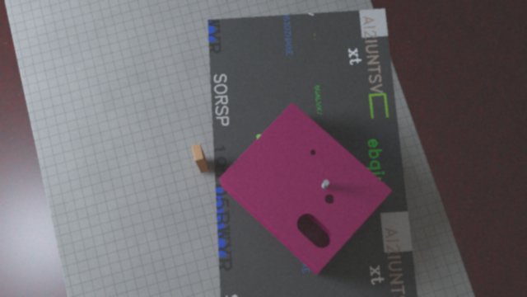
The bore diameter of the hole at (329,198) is 1.5 centimeters.
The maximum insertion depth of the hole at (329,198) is 1.0 centimeters.
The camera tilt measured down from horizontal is 76°.
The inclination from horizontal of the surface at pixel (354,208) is 0°.
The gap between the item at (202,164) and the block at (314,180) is 3.5 centimeters.
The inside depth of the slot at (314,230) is 4.4 centimeters.
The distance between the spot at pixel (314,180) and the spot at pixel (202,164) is 17.8 centimeters.
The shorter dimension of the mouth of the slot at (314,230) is 3.2 centimeters.
